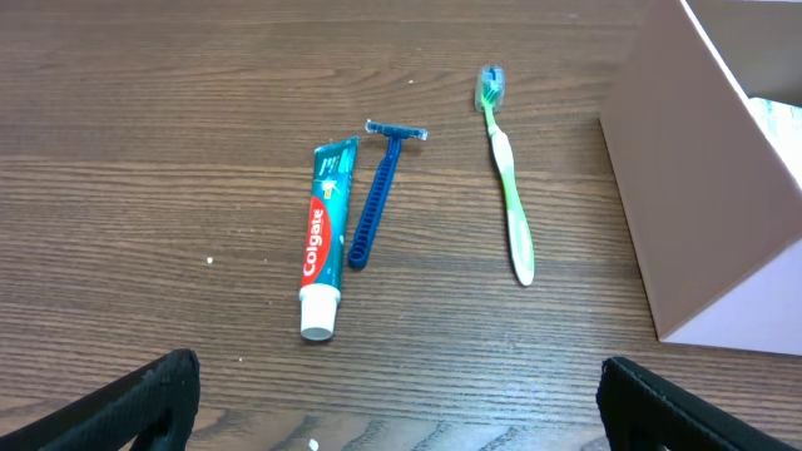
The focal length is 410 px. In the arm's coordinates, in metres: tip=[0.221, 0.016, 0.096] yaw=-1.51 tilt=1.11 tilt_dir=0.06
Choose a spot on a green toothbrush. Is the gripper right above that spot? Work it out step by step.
Green toothbrush: at (489, 99)
Where the gripper would land: (400, 447)
Offset right in the image: about 0.066 m
Offset up in the image: about 0.234 m
Image right, in the arm's axes = (cos(yaw), sin(yaw)) = (cos(-1.51), sin(-1.51)) = (0.061, -0.998)
Image up, in the arm's axes = (-sin(yaw), cos(yaw)) = (0.998, 0.061)
Move = offset right * image right + offset up * image up = 0.066 * (0.061, -0.998) + 0.234 * (0.998, 0.061) = (0.238, -0.052) m
Target = tip + move = (0.221, 0.016) + (0.238, -0.052) = (0.459, -0.036) m
Distance to move = sqrt(0.238^2 + (-0.052)^2) = 0.244 m
Lined up (within 0.02 m)? 0.244 >= 0.02, so no
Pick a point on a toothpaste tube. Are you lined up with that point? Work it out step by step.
Toothpaste tube: at (335, 155)
Where the gripper would land: (400, 447)
Offset right in the image: about -0.044 m
Offset up in the image: about 0.168 m
Image right, in the arm's axes = (cos(yaw), sin(yaw)) = (cos(-1.51), sin(-1.51)) = (0.061, -0.998)
Image up, in the arm's axes = (-sin(yaw), cos(yaw)) = (0.998, 0.061)
Move = offset right * image right + offset up * image up = -0.044 * (0.061, -0.998) + 0.168 * (0.998, 0.061) = (0.165, 0.054) m
Target = tip + move = (0.221, 0.016) + (0.165, 0.054) = (0.386, 0.070) m
Distance to move = sqrt(0.165^2 + 0.054^2) = 0.174 m
Lined up (within 0.02 m)? 0.174 >= 0.02, so no
